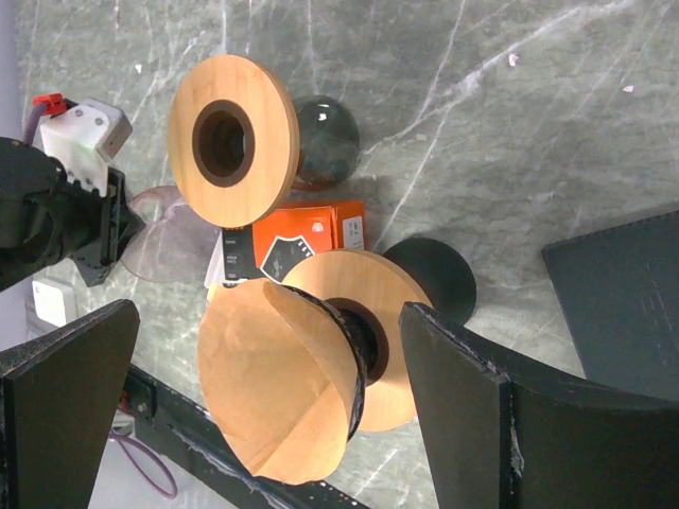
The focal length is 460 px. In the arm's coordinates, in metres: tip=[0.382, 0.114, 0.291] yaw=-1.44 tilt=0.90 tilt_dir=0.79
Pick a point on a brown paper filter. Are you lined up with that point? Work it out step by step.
Brown paper filter: pixel (276, 361)
Going straight down, the gripper lands at: (493, 220)
Error right in the picture ≈ -0.075 m
Error up in the picture ≈ -0.074 m
Picture right, in the arm's axes = (cos(yaw), sin(yaw)) = (cos(-1.44), sin(-1.44)) = (0.130, -0.991)
Picture up, in the arm's axes = (-sin(yaw), cos(yaw)) = (0.991, 0.130)
Move = error right × picture right + error up × picture up = -0.075 × (0.130, -0.991) + (-0.074) × (0.991, 0.130) = (-0.083, 0.065) m
Target = tip + move = (0.382, 0.114) + (-0.083, 0.065) = (0.299, 0.179) m
Distance to move = √((-0.083)² + 0.065²) = 0.105 m
Lined up (within 0.02 m)? 0.105 ≥ 0.02, so no
